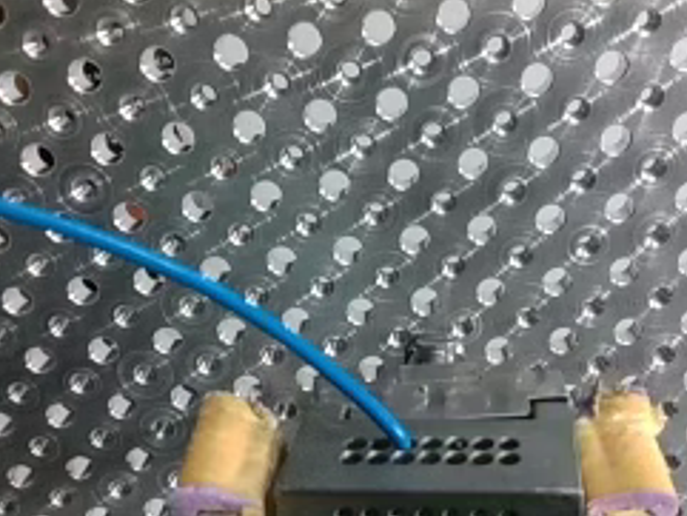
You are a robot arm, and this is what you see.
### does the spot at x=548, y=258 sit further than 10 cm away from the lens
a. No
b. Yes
b.

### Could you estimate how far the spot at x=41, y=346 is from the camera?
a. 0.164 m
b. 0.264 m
b.

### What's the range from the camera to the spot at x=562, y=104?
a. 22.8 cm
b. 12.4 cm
a.

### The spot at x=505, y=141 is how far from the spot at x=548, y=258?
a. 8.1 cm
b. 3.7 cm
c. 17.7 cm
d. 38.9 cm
b.

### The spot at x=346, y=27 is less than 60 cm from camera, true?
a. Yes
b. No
a.

